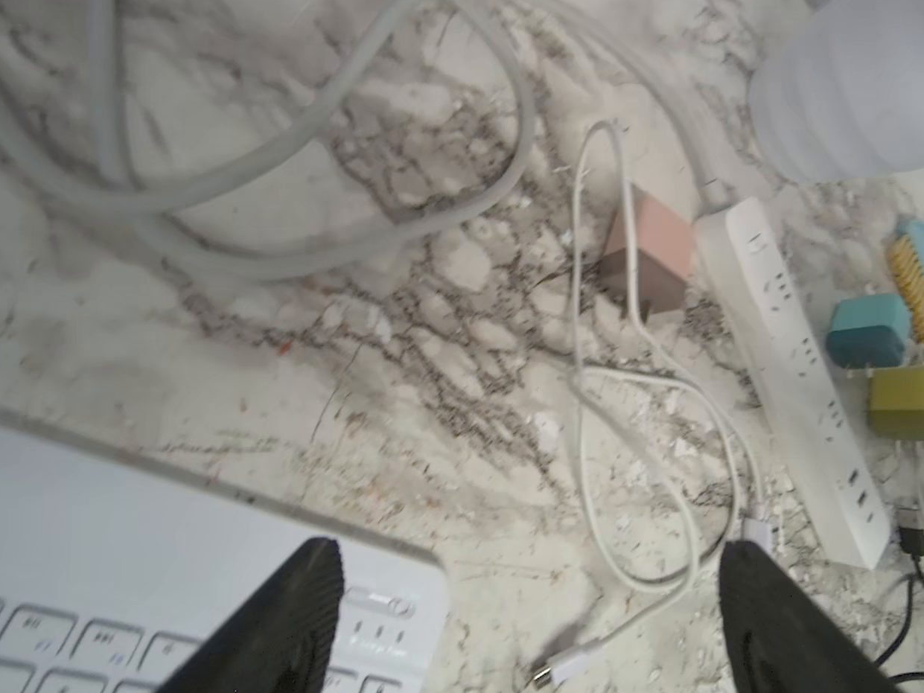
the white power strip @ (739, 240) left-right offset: 12.2cm right
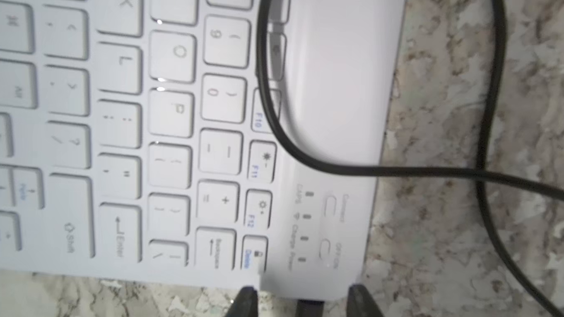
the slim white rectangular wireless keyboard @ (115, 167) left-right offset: 6.4cm left
